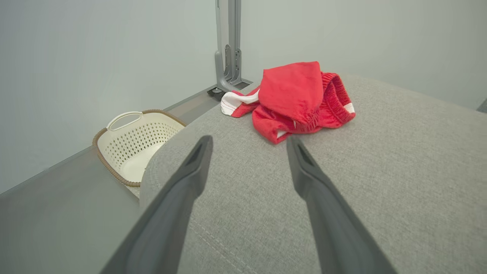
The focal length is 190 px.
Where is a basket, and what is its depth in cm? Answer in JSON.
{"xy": [127, 144], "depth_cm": 65.0}
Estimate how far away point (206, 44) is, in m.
0.836
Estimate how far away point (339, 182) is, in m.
0.207
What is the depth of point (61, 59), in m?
0.477
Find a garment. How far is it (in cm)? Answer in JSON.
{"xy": [298, 103], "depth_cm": 23.4}
